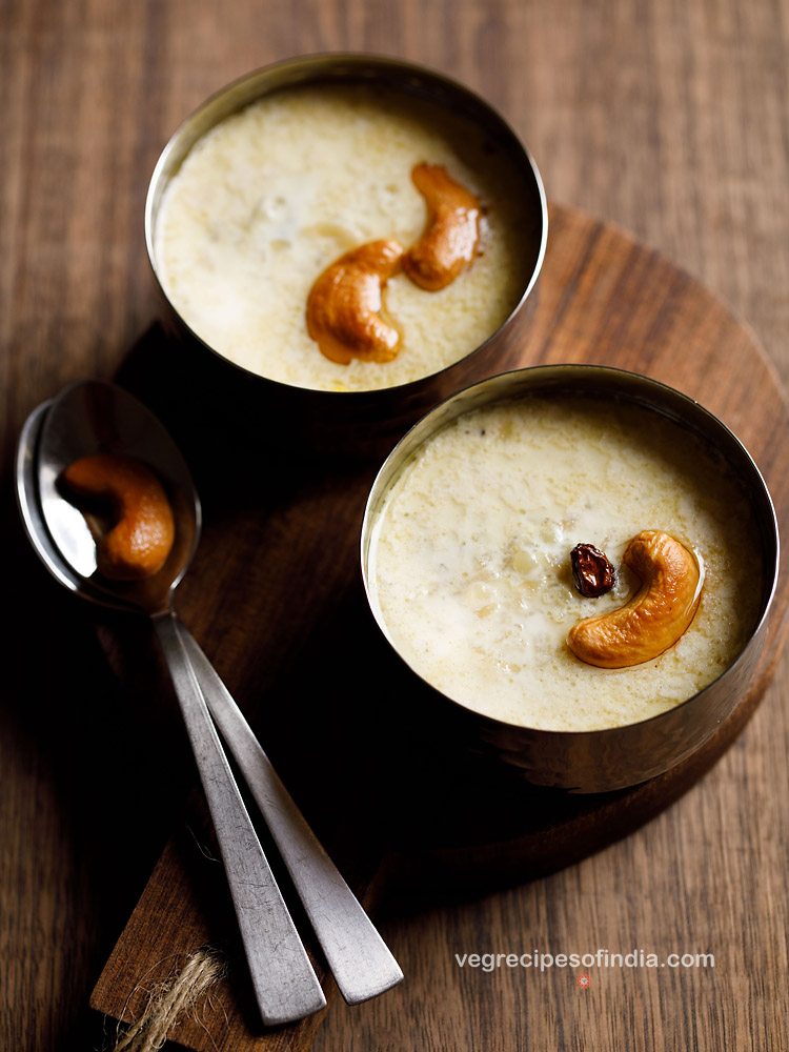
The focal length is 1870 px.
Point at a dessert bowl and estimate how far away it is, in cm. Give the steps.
Pixel: (522, 614)
Edges: (493, 378), (648, 775)
Size in pixels = √((648 − 493)² + (775 − 378)²) = 426 px
True size ≈ 8.2 cm
Distance = focal length × true size ÷ size in pixels = 1870 × 8.2 ÷ 426 = 36.0 cm
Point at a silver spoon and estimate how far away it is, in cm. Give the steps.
Pixel: (224, 798)
Edges: (72, 388), (298, 1014)
Size in pixels = √((298 − 72)² + (1014 − 388)²) = 666 px
True size ≈ 13.8 cm
Distance = focal length × true size ÷ size in pixels = 1870 × 13.8 ÷ 666 = 38.7 cm
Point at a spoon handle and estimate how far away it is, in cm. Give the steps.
Pixel: (242, 856)
Edges: (163, 616), (296, 1017)
Size in pixels = √((296 − 163)² + (1017 − 616)²) = 422 px
True size ≈ 8.1 cm
Distance = focal length × true size ÷ size in pixels = 1870 × 8.1 ÷ 422 = 35.9 cm
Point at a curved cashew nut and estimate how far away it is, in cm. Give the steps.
Pixel: (645, 607)
Edges: (598, 666), (687, 549)
Size in pixels = √((687 − 598)² + (666 − 549)²) = 147 px
True size ≈ 2.7 cm
Distance = focal length × true size ÷ size in pixels = 1870 × 2.7 ÷ 147 = 34.3 cm
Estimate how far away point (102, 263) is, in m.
0.459
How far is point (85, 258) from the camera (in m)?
0.460
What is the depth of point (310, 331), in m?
0.394
